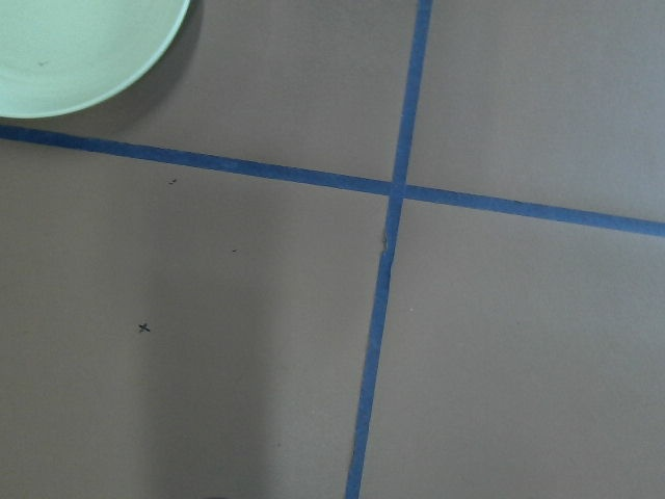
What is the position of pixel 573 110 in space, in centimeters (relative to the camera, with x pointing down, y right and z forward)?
(-10.3, 18.0, 36.2)

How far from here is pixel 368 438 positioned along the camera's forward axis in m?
0.360

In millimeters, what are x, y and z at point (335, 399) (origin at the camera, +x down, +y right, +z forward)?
(113, 1, 359)

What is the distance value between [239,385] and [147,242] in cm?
12.6

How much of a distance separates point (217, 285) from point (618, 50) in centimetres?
35.0

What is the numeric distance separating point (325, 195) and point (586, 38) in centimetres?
23.0

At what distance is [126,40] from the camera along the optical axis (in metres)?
0.332

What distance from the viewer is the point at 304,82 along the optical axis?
35.6 cm

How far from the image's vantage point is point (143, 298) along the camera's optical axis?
355 mm

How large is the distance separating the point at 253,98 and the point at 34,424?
29.0 centimetres

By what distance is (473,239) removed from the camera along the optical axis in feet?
1.183

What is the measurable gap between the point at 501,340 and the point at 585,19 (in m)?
0.250

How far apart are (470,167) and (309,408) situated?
8.51 inches

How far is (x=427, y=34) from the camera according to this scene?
1.175 ft

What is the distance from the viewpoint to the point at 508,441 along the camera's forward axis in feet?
1.188

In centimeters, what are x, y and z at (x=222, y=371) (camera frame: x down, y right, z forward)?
(9.2, -8.2, 35.7)

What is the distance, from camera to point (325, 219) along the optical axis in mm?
358

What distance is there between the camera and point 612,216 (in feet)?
1.189
